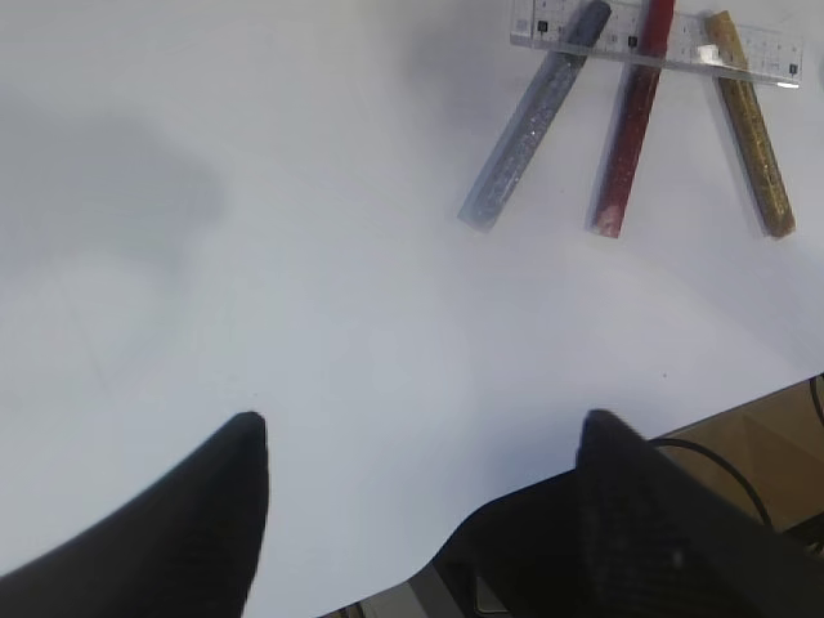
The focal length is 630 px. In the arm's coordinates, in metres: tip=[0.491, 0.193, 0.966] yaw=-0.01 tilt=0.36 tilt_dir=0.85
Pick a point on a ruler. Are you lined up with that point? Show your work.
Ruler: at (774, 52)
Where the gripper would land: (323, 314)
Offset right in the picture ≈ 0.247 m
Offset up in the picture ≈ 0.141 m
Picture right, in the arm's axes = (cos(yaw), sin(yaw)) = (cos(-0.01), sin(-0.01)) = (1.000, -0.010)
Picture up, in the arm's axes = (-sin(yaw), cos(yaw)) = (0.010, 1.000)
Move = offset right × picture right + offset up × picture up = 0.247 × (1.000, -0.010) + 0.141 × (0.010, 1.000) = (0.248, 0.139) m
New position = tip + move = (0.491, 0.193) + (0.248, 0.139) = (0.739, 0.332) m
Length of the move = √(0.248² + 0.139²) = 0.284 m
Lined up (within 0.02 m)? 0.284 ≥ 0.02, so no
